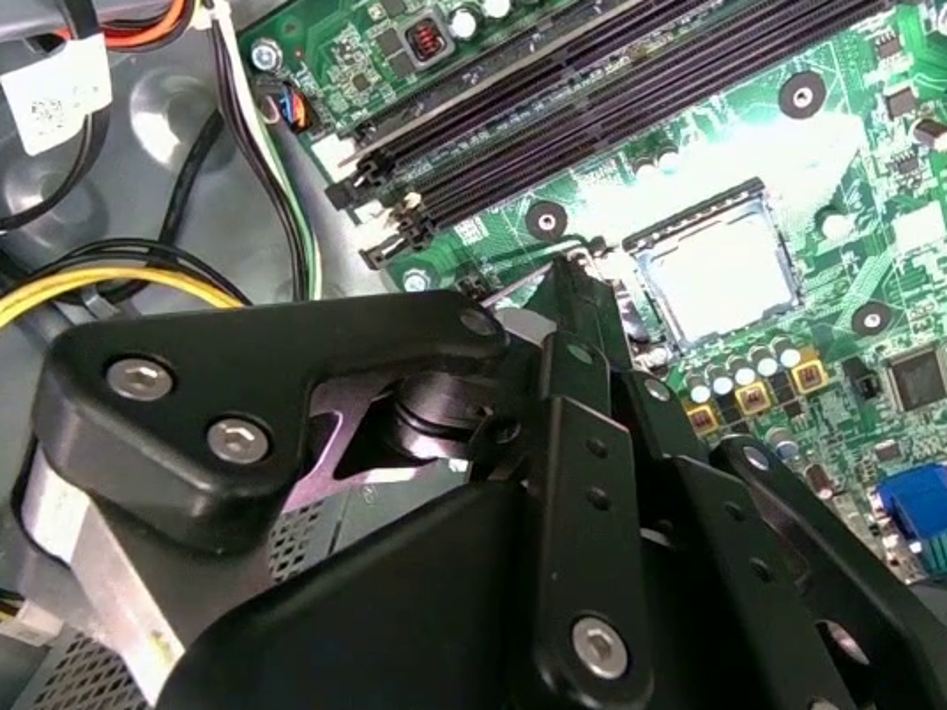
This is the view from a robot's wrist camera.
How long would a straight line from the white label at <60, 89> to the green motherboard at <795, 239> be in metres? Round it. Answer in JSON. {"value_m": 0.18}
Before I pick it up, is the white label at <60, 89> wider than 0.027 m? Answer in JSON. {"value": false}
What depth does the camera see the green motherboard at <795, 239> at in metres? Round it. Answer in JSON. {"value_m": 0.20}
